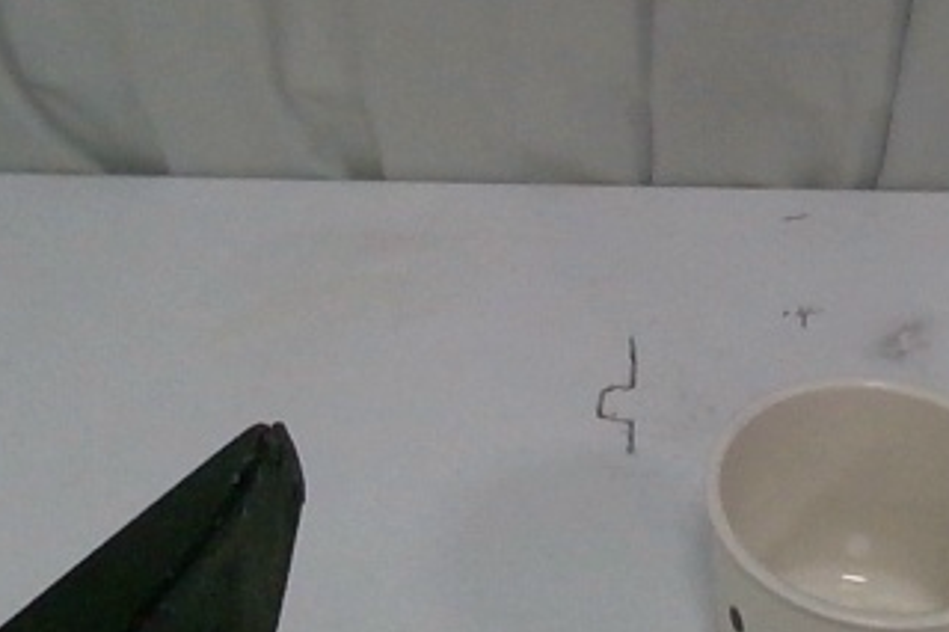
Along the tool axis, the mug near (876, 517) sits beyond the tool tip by 0.210 meters.
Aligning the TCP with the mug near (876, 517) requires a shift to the right.
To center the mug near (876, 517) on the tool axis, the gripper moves 0.068 meters right and 0.225 meters down.
